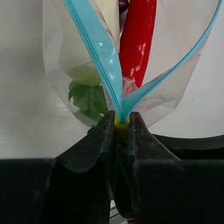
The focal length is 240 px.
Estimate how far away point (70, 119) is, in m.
0.286
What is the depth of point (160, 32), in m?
0.319
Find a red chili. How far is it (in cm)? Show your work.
Location: (140, 19)
Endpoints: (128, 11), (155, 15)
Size in pixels = √((155 − 128)² + (15 − 11)²) = 27 px
Physical size ≈ 2.4 cm
Distance from the camera = focal length × physical size ÷ size in pixels = 240 × 2.4 ÷ 27 = 21.3 cm
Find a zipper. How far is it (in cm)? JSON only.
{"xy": [82, 25], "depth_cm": 12.9}
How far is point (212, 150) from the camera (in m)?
0.177
